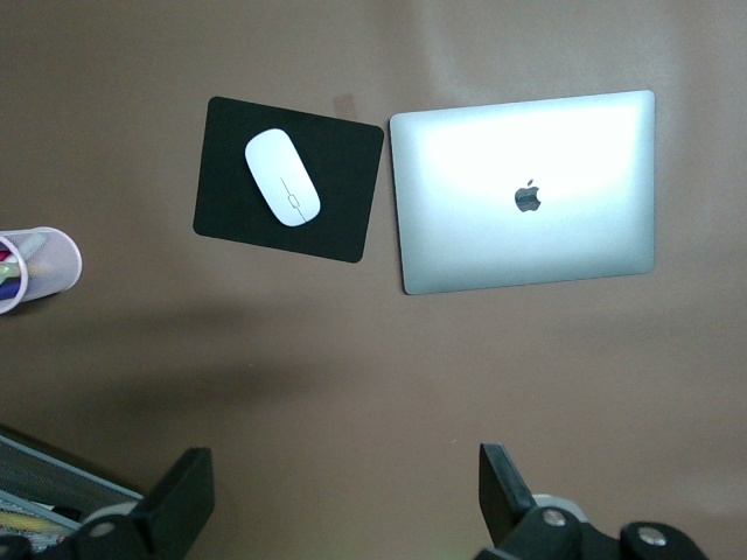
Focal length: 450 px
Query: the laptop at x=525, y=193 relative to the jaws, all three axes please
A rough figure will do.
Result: Right 18 centimetres, up 14 centimetres, forward 38 centimetres.
